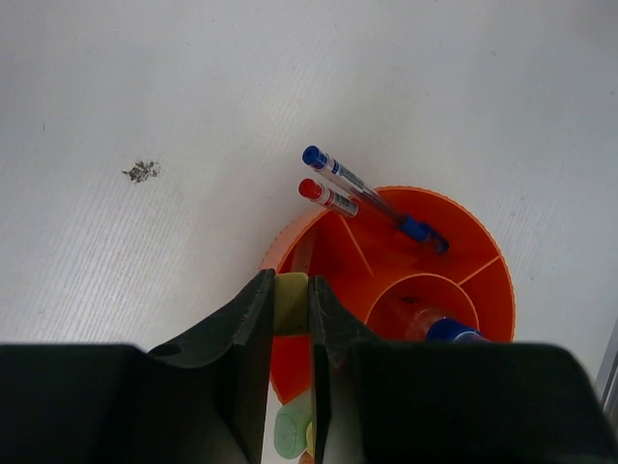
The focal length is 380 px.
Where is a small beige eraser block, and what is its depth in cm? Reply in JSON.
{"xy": [290, 304], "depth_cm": 13.2}
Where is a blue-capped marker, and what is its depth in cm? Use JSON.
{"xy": [453, 331], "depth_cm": 16.5}
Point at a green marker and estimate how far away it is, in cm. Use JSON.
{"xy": [293, 431], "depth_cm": 15.1}
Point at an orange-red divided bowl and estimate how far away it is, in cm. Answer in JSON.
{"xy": [488, 253], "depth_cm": 21.5}
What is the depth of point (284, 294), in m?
0.133
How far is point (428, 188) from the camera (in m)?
0.304
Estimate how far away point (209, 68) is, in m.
0.264
